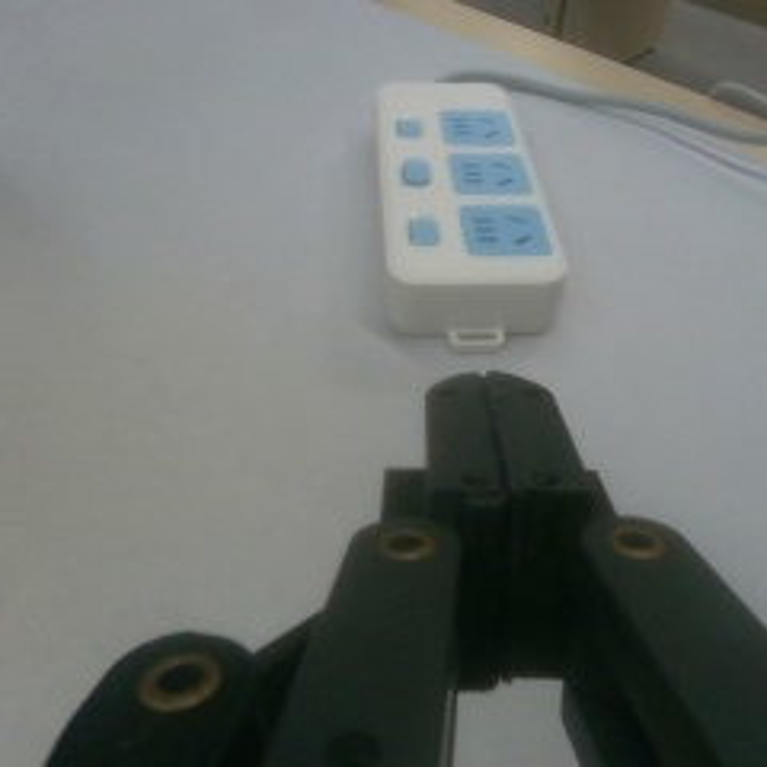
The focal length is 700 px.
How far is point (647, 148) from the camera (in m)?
0.394
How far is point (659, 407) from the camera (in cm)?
26.3
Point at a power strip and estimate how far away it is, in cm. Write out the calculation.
Pixel: (461, 206)
Opposite edges: (383, 216), (546, 207)
Size in the image = √((546 - 383)² + (216 - 207)²) = 163 px
Physical size ≈ 6.9 cm
Depth = focal length × physical size / size in the image = 700 × 6.9 / 163 = 29.6 cm
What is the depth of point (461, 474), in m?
0.084
